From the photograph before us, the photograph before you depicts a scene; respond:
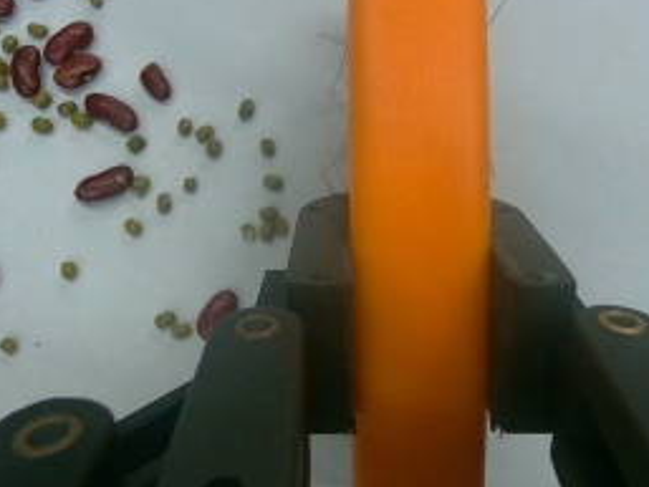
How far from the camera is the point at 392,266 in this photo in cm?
7.9

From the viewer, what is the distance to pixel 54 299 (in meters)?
0.153

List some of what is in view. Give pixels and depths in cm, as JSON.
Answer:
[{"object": "handle", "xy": [417, 198], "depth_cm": 7.3}]

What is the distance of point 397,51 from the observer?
0.073 m

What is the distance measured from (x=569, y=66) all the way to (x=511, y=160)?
4.1 cm

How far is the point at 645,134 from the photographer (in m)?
0.175

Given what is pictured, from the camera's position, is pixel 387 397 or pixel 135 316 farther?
pixel 135 316

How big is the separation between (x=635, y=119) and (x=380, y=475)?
156 millimetres

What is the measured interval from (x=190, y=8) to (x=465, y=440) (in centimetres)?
14.9

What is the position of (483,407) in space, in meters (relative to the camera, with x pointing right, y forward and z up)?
(0.024, 0.082, -0.025)

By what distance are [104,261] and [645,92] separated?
0.180 metres

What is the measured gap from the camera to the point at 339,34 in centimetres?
17.3

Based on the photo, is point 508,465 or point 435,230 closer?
point 435,230

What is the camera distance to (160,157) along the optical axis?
0.162m

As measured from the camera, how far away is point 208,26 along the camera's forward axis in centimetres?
17.0

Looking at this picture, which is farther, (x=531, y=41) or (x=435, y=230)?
(x=531, y=41)

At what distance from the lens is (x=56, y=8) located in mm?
167

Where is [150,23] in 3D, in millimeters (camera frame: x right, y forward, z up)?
(-52, 169, 66)
